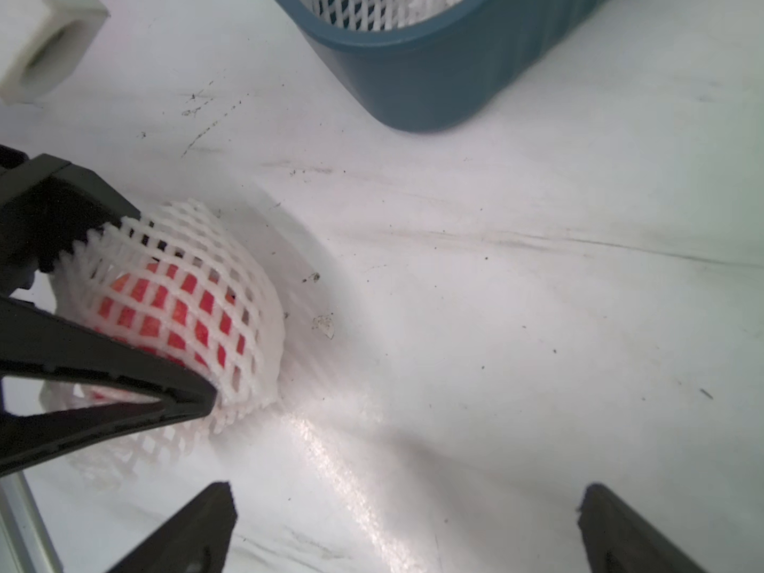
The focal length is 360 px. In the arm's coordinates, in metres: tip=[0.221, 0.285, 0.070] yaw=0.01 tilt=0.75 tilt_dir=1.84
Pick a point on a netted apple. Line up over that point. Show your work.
Netted apple: pixel (183, 310)
Where the gripper would land: (440, 475)
Gap right in the picture: about -0.081 m
Gap up in the picture: about 0.056 m
Picture right, in the arm's axes = (cos(yaw), sin(yaw)) = (cos(0.01), sin(0.01)) = (1.000, 0.010)
Picture up, in the arm's axes = (-sin(yaw), cos(yaw)) = (-0.010, 1.000)
Move = gap right * picture right + gap up * picture up = -0.081 * (1.000, 0.010) + 0.056 * (-0.010, 1.000) = (-0.082, 0.055) m
Goal = tip + move = (0.221, 0.285) + (-0.082, 0.055) = (0.139, 0.340) m
Length of the move = sqrt((-0.082)^2 + 0.055^2) = 0.099 m
Lined up already (within 0.02 m)? 0.099 >= 0.02, so no
